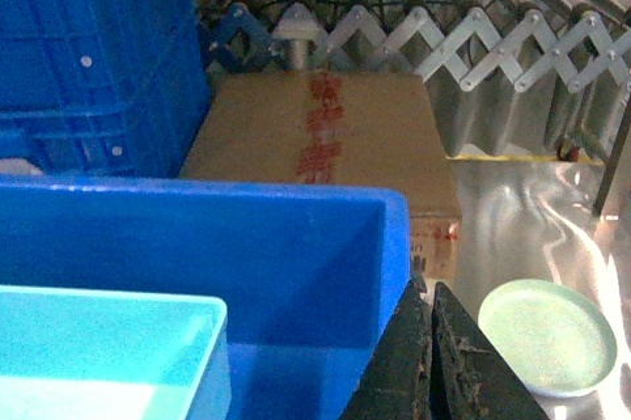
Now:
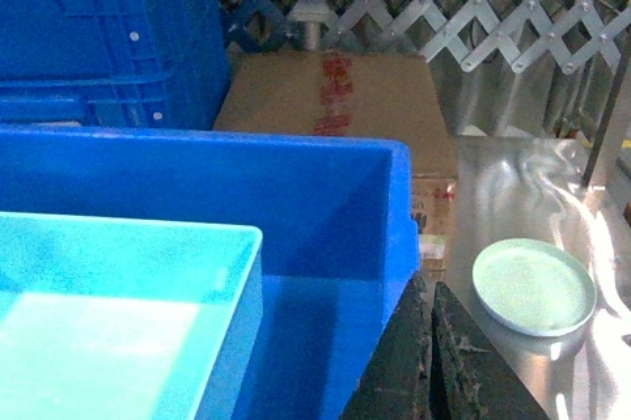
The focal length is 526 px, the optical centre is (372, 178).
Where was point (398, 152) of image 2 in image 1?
[393, 203]
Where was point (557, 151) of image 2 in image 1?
[561, 175]
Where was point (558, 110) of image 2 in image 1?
[559, 127]
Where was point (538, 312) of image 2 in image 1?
[552, 367]
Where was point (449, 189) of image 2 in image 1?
[451, 229]
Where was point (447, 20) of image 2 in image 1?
[444, 36]
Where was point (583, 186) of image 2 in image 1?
[593, 215]
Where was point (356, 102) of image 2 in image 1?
[347, 128]
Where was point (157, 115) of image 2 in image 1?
[117, 150]
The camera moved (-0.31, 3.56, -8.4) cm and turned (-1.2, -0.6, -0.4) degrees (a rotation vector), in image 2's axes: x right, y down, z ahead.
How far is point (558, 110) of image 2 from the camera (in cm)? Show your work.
Same point in image 1: (559, 127)
Lens distortion: small
Without the rotation = (559, 127) rotated by (1.2, 0.6, 0.4) degrees = (566, 117)
Parallax in x = 566 − 558 = 8 px, too small to triangulate
Estimated depth ≈ 174.6 cm
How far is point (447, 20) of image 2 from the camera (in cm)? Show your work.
Same point in image 1: (444, 36)
Lens distortion: small
Without the rotation = (444, 36) rotated by (1.2, 0.6, 0.4) degrees = (451, 24)
Parallax in x = 451 − 447 = 4 px, too small to triangulate
Estimated depth ≈ 107.0 cm
